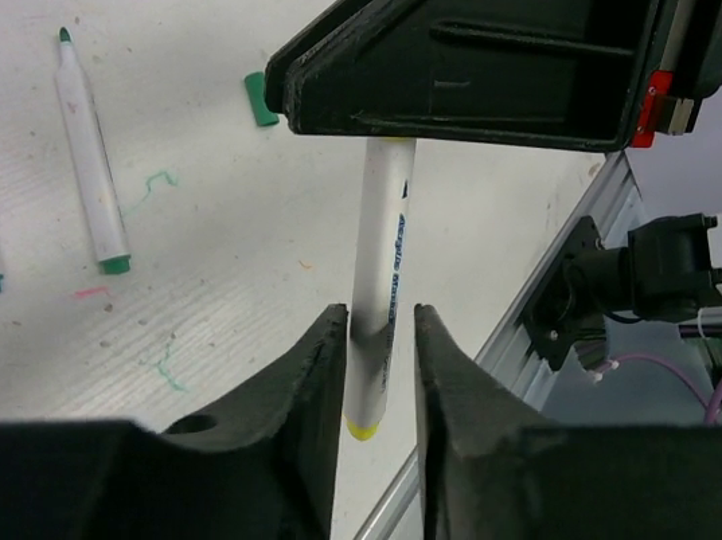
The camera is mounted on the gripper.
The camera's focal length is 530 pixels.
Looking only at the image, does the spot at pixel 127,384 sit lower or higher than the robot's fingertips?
lower

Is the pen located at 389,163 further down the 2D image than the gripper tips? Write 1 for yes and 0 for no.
0

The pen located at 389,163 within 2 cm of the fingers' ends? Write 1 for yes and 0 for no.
0

